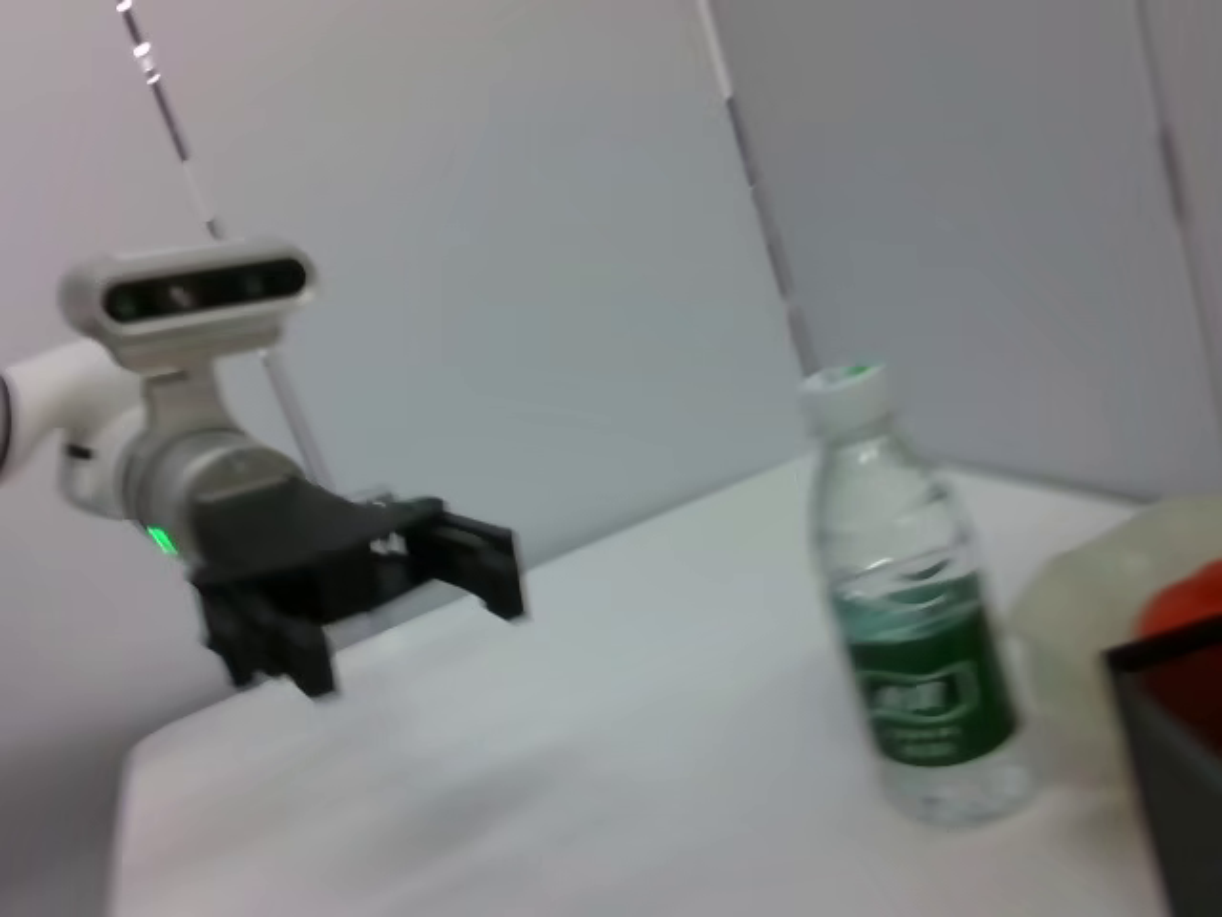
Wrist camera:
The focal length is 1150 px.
What's the distance to the bottle at pixel x=892, y=543 from the camera position?
421 mm
How big is the bottle at pixel x=892, y=543 along its longest side?
185 mm
Could you tell me the width of the bottle at pixel x=892, y=543?
56 mm
